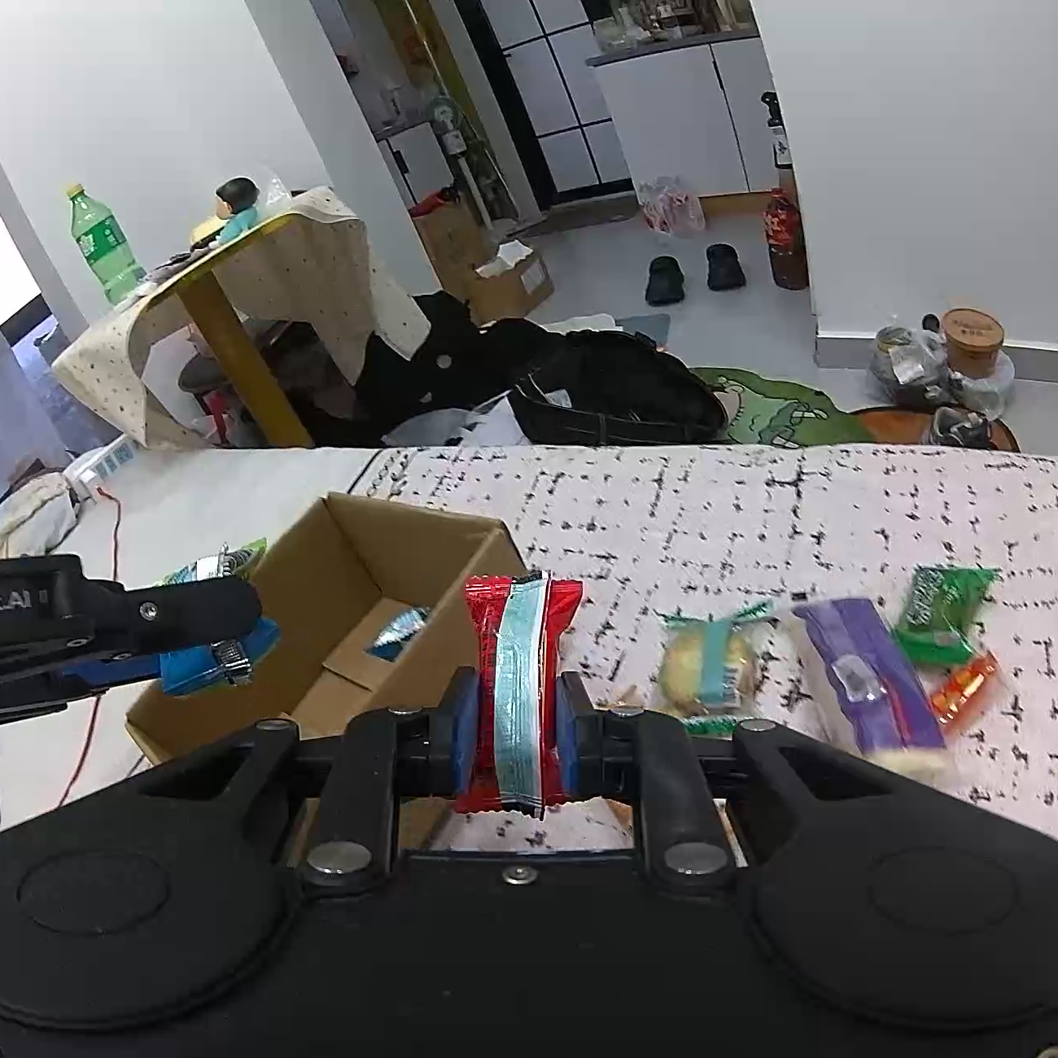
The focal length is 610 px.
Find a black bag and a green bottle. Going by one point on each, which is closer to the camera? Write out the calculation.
Black bag: pixel (631, 395), depth ≈ 107.9 cm
Green bottle: pixel (102, 240), depth ≈ 72.7 cm
Depths: 72.7 < 107.9
Answer: green bottle
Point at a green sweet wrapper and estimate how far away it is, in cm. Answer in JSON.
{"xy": [942, 604], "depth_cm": 23.7}
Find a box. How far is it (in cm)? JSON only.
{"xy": [450, 233], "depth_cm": 179.7}
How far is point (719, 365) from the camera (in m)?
1.345
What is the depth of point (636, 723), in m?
0.094
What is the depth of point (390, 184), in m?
1.574
